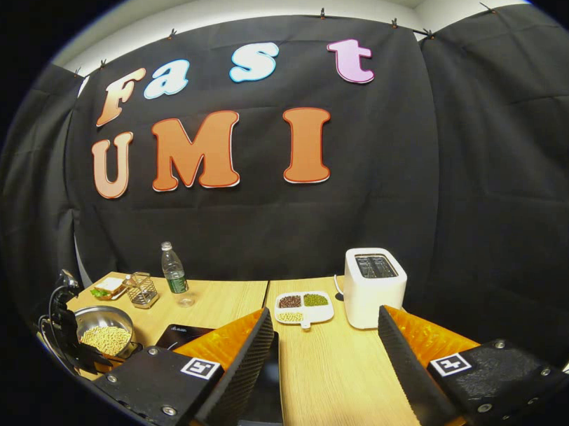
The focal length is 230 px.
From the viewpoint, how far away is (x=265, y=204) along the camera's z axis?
748 millimetres

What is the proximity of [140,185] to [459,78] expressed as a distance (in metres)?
1.34

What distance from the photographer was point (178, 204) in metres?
0.75

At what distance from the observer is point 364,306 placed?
0.39m

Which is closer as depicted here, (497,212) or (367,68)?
(497,212)

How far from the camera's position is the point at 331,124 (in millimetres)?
701

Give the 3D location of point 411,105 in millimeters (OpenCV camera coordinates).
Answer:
(480, -489, 678)

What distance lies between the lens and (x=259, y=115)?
69.7 cm

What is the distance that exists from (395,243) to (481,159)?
491mm

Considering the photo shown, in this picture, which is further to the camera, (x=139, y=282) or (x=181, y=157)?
(x=181, y=157)

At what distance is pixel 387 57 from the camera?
0.64 m

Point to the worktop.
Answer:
(335, 382)

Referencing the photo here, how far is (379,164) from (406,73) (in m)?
0.50

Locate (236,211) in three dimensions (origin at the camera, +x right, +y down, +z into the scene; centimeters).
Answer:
(-16.5, -0.5, 75.2)

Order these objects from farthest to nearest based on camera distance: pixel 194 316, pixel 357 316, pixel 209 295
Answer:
pixel 209 295 > pixel 194 316 > pixel 357 316

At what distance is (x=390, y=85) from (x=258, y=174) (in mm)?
649

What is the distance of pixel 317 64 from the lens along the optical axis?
0.66 metres

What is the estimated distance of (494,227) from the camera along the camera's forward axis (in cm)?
48.4
